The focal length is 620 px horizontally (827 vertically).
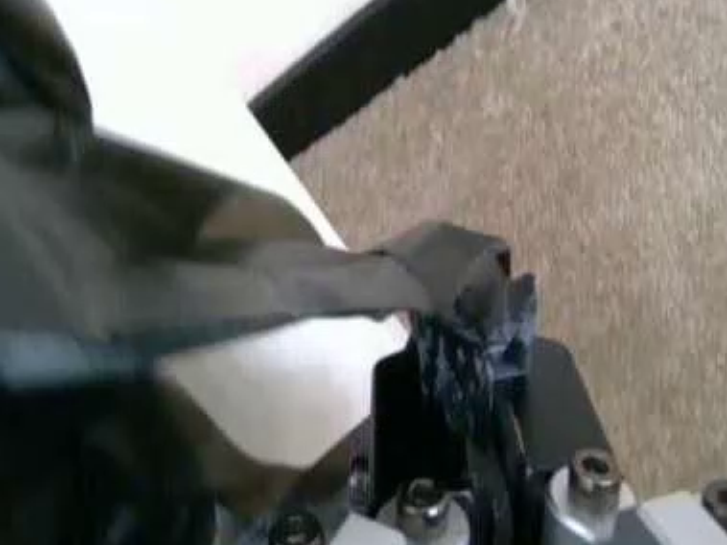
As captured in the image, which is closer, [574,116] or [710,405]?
[710,405]

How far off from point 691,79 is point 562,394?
0.265 meters

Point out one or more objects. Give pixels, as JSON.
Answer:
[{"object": "garbage bag", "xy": [66, 342]}]

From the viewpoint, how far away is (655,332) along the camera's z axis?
0.286 meters

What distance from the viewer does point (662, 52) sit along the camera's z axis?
334 millimetres

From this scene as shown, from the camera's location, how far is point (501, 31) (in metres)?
0.409

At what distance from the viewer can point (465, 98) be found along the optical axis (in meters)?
0.410

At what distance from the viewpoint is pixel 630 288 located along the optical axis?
0.301 metres

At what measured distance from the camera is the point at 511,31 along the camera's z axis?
1.328ft

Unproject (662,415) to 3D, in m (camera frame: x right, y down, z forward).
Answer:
(0.134, 0.048, 0.272)

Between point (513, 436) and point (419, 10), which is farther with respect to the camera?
point (419, 10)

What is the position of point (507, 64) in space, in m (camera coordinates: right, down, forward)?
(0.091, -0.098, 0.398)

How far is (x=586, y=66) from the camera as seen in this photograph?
360 millimetres

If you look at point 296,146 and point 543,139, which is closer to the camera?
point 543,139

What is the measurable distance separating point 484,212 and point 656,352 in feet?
0.399

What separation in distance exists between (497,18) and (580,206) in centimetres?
13.2

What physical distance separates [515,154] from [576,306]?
8.8 cm

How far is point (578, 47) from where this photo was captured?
0.369 meters
